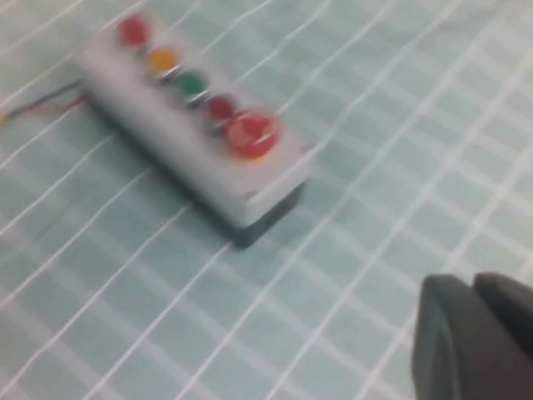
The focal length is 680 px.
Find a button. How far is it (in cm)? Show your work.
Location: (253, 128)
Edges: (224, 134), (278, 134)
Span in the image = 278 - 224 = 54 px
Real span ≈ 3.8 cm
Depth = focal length × real span / span in the image = 680 × 3.8 / 54 = 47.9 cm
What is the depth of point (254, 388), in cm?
44.6
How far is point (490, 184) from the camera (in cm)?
54.1
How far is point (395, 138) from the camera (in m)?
0.567
